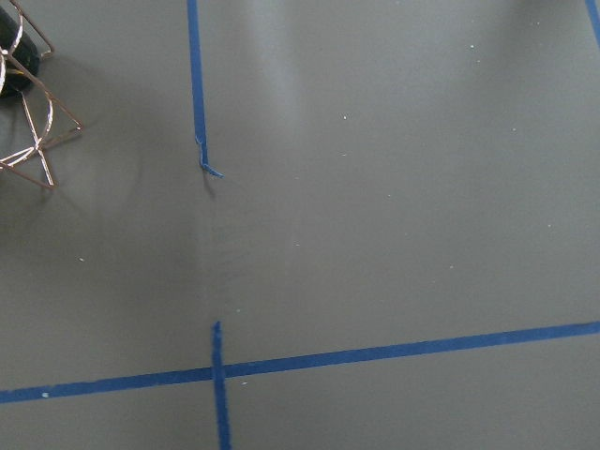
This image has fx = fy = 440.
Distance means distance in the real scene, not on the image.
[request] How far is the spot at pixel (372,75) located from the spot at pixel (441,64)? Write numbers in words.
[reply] Seven centimetres
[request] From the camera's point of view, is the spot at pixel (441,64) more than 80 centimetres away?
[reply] Nope
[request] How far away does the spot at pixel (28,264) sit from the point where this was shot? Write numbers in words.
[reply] Thirty-seven centimetres
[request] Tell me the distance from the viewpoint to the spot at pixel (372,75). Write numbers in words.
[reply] Forty-one centimetres
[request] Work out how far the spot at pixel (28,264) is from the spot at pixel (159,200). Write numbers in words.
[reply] Twelve centimetres
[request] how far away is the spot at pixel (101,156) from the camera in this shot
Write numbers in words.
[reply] Thirty-nine centimetres
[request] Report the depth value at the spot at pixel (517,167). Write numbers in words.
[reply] Thirty-nine centimetres
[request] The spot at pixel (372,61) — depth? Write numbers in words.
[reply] Forty-one centimetres
